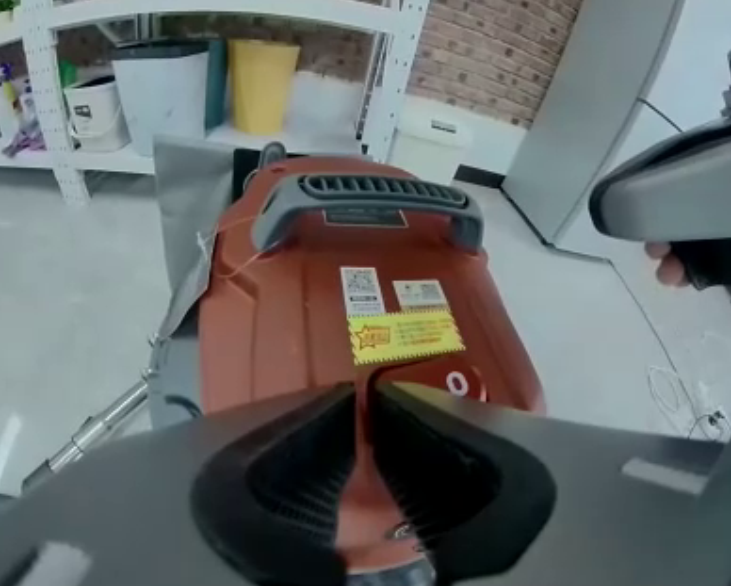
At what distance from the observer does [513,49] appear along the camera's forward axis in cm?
88.2

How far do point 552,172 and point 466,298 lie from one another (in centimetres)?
123.2

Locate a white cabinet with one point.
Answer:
[624,89]

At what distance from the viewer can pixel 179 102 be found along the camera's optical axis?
1.681ft

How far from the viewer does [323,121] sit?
1.014m

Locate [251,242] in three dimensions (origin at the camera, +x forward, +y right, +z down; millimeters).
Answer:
(146, -62, -27)

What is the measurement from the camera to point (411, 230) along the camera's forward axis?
16.5 centimetres

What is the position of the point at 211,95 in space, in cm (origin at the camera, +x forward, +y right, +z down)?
(66.3, -47.2, -58.5)

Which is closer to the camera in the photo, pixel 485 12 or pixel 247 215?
pixel 247 215

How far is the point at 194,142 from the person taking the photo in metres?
0.245

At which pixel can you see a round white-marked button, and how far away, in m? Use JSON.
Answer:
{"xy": [464, 383], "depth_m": 0.133}

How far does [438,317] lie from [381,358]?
1.45 inches

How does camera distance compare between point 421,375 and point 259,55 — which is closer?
point 421,375

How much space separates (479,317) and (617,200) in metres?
0.087

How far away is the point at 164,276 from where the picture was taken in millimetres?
616

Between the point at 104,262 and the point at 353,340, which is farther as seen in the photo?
the point at 104,262

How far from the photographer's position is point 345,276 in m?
0.145

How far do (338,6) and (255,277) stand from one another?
0.598 metres

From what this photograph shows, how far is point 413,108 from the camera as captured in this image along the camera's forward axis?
3.609ft
